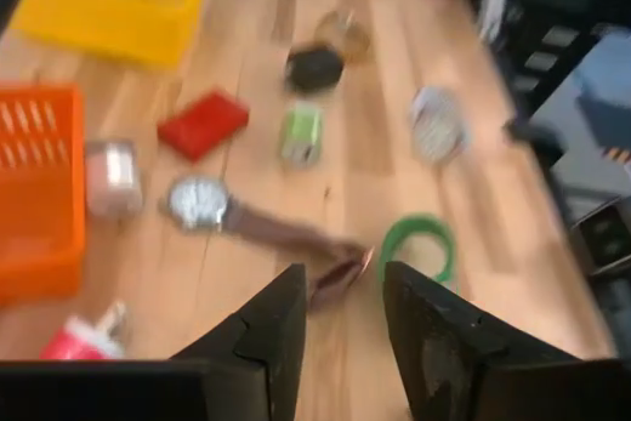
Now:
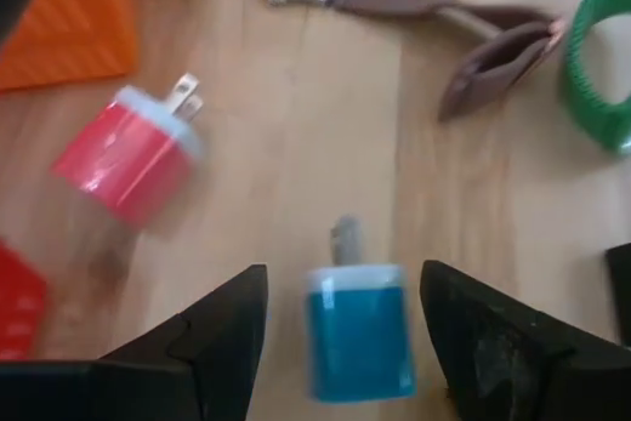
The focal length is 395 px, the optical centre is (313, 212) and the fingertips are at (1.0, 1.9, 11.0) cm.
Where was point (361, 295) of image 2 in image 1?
out of view
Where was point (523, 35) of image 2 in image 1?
[347, 263]
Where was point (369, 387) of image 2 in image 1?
out of view
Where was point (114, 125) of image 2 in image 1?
[68, 348]
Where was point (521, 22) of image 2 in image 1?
[348, 250]
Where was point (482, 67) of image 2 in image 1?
[320, 284]
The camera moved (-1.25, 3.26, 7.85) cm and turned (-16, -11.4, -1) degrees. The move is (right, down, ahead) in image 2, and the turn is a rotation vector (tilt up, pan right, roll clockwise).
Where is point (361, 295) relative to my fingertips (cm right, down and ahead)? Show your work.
In image 1: out of view, so can't triangulate
Depth ≈ 10.2 cm
Right of the camera = (x - centre x) * depth / focal length = (361 - 313) * 10.2 / 395 = 1.2 cm
Down from the camera = (y - centre y) * depth / focal length = (295 - 212) * 10.2 / 395 = 2.1 cm
Offset = (right, down, depth) - fingertips = (1.2, 2.1, 10.2) - (1.0, 1.9, 11.0) = (0.2, 0.2, -0.8) cm
Between the fingers? yes
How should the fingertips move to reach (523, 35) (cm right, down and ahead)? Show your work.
In image 1: (347, 263)
Lens distortion: small
With the camera's turn undone = (347, 263) rotated by (16, 11.4, 1) degrees = (429, 153)
Disparity in y = 153 - 35 = 118 px
Pixels from centre = 153 - 212 = -59 px
Depth = (focal length * move down - pixels from centre * move ahead) / disparity = (395 * 3.26 - (-59) * 7.85) / 118 = (1287.7 - (-463.15)) / 118 = 1750.85 / 118 = 14.8 cm
Right of the camera = (x - centre x) * depth / focal length = (523 - 313) * 14.8 / 395 = 7.9 cm
Down from the camera = (y - centre y) * depth / focal length = (35 - 212) * 14.8 / 395 = -6.6 cm
Offset = (right, down, depth) - fingertips = (7.9, -6.6, 14.8) - (1.0, 1.9, 11.0) = (6.9, -8.5, 3.8) cm
Between the fingers? no
